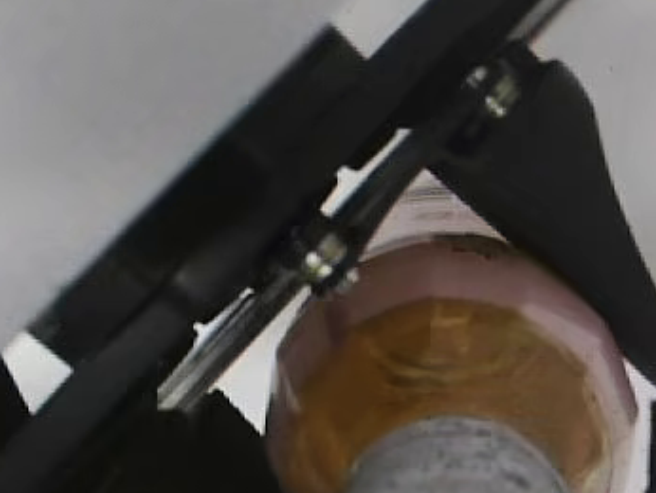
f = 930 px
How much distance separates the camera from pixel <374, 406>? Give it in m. Estimated at 0.132 m.
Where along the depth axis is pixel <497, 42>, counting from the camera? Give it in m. The depth is 0.148 m.
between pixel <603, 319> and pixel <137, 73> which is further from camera Probably pixel <603, 319>.
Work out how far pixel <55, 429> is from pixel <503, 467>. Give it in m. Roughly 0.072 m.
